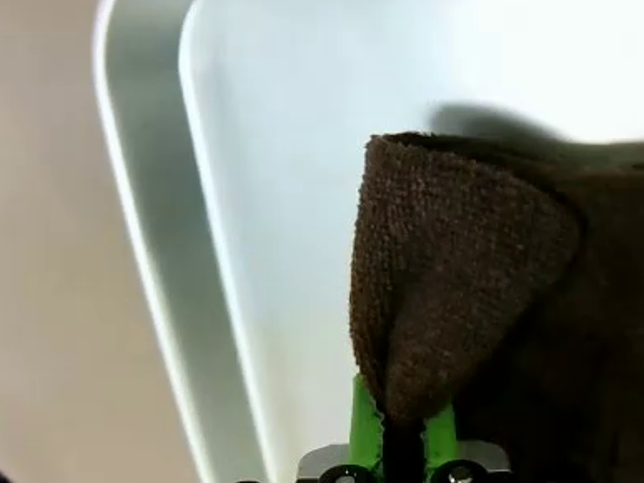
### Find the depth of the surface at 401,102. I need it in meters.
0.155 meters, roughly.

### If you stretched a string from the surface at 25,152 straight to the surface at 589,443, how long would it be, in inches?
About 10.8 inches.

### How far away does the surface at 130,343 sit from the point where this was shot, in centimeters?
Depth: 28.2 centimeters.

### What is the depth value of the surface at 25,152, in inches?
Approximately 10.9 inches.

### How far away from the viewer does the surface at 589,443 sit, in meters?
Close to 0.133 meters.

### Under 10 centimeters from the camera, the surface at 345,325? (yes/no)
No

